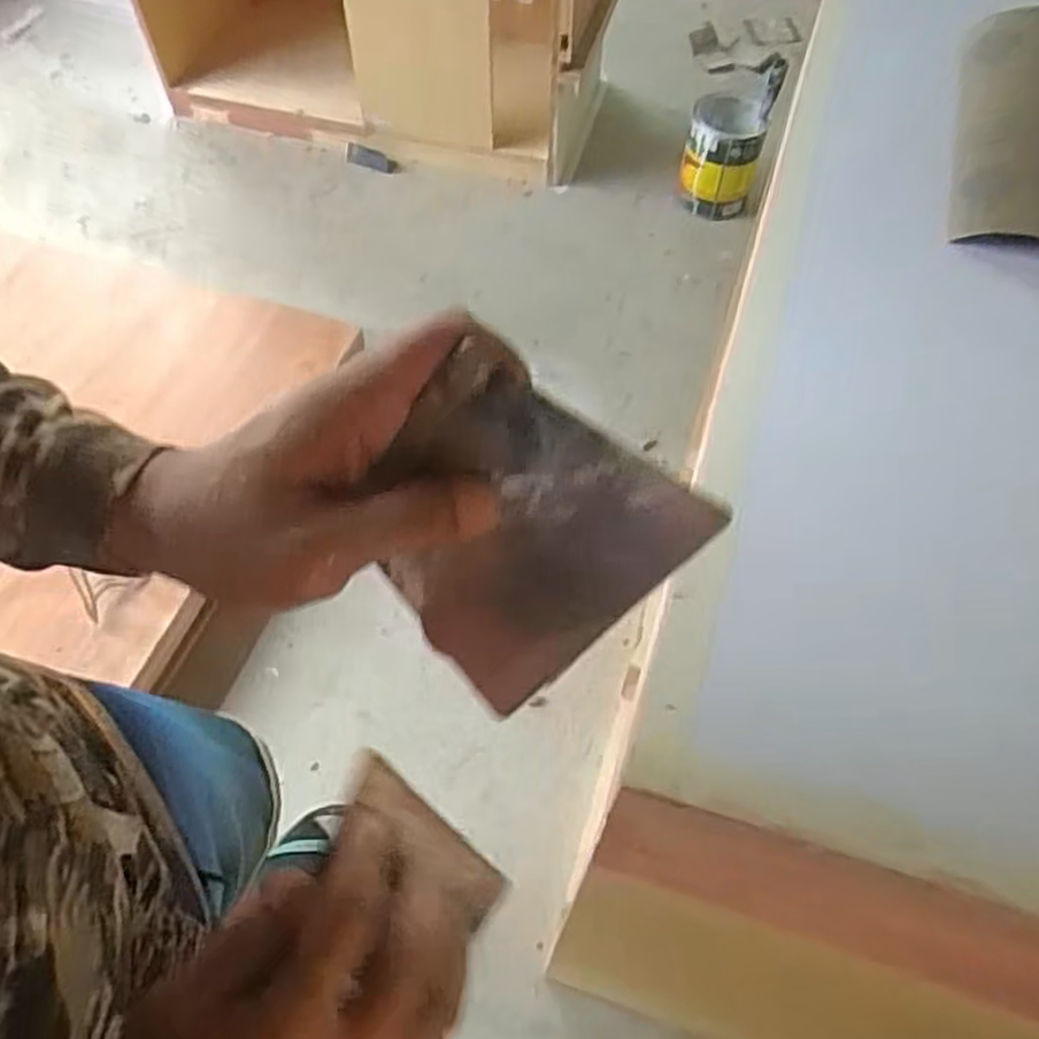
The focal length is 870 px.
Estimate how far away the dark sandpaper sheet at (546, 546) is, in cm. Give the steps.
Endpoints: (419, 394), (626, 615)
Real size ≈ 10.2 cm
Size in the image = √((626 − 419)² + (615 − 394)²) = 303 px
Depth = focal length × real size ÷ size in the image = 870 × 10.2 ÷ 303 = 29.3 cm
